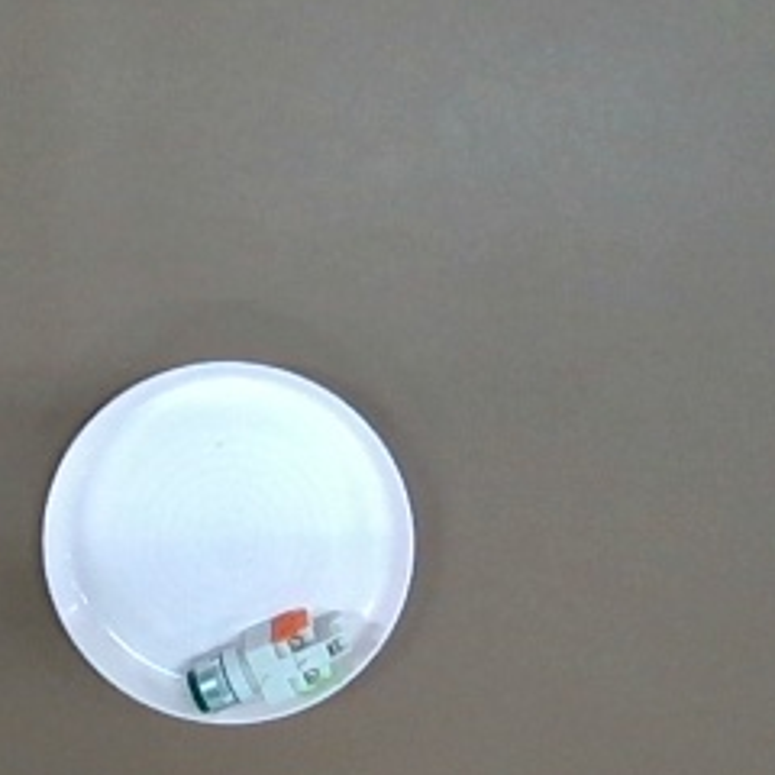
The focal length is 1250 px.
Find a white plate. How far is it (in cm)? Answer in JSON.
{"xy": [227, 495], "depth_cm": 62.7}
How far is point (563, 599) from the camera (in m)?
0.64
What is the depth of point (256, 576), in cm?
63.3
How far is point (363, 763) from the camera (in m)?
0.65
